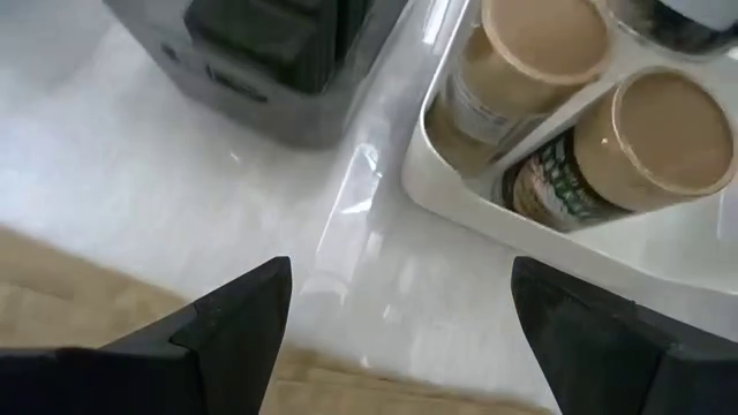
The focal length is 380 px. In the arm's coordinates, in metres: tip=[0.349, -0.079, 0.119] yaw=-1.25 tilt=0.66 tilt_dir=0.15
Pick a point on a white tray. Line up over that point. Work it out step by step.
White tray: pixel (462, 197)
Going straight down, the gripper lands at: (360, 302)
Error right in the picture ≈ 0.051 m
Error up in the picture ≈ 0.055 m
Picture right, in the arm's axes = (cos(yaw), sin(yaw)) = (cos(-1.25), sin(-1.25)) = (0.315, -0.949)
Picture up, in the arm's axes = (-sin(yaw), cos(yaw)) = (0.949, 0.315)
Move = error right · picture right + error up · picture up = 0.051 · (0.315, -0.949) + 0.055 · (0.949, 0.315) = (0.068, -0.031) m
Goal = tip + move = (0.349, -0.079) + (0.068, -0.031) = (0.417, -0.110) m
Distance to move = √(0.068² + (-0.031)²) = 0.075 m
Lined up already (within 0.02 m)? 0.075 ≥ 0.02, so no
